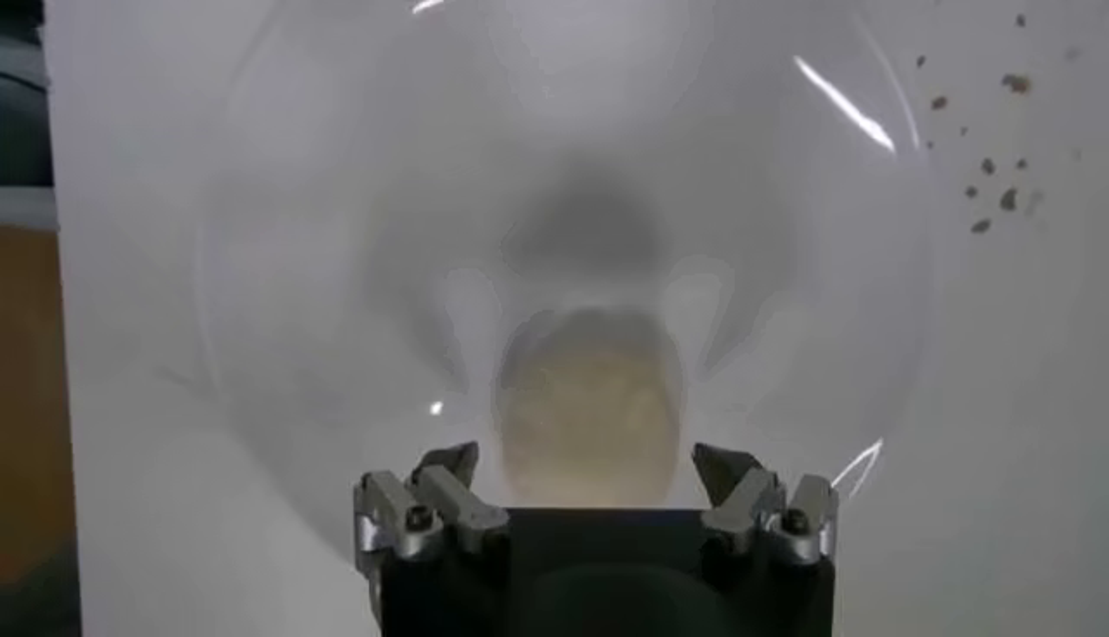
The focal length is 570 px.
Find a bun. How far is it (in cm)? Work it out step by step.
Location: (586, 416)
Opposite edges: (494, 406), (681, 406)
Size in pixels = 681 - 494 = 187 px
Physical size ≈ 8.8 cm
Depth = focal length × physical size / size in pixels = 570 × 8.8 / 187 = 26.8 cm
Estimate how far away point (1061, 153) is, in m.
0.274
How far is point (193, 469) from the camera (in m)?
0.254
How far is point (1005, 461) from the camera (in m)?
0.284
